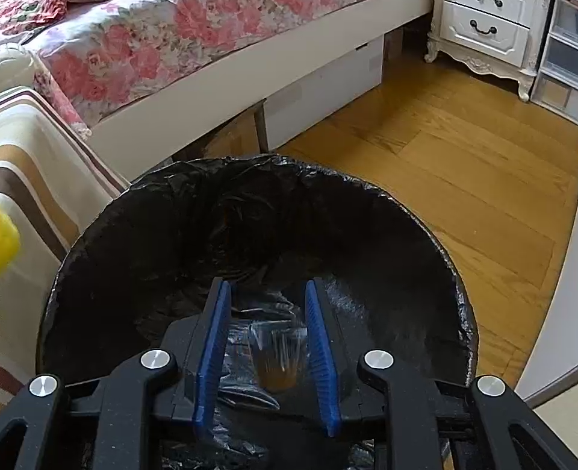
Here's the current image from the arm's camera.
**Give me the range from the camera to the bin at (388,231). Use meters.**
0.256 m.

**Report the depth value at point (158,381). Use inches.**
2.8 in.

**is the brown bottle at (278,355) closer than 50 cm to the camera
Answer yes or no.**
Yes.

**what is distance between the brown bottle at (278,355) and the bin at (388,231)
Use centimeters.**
13.1 cm.

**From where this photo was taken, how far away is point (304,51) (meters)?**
0.933 m.

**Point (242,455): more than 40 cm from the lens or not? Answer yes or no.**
No.

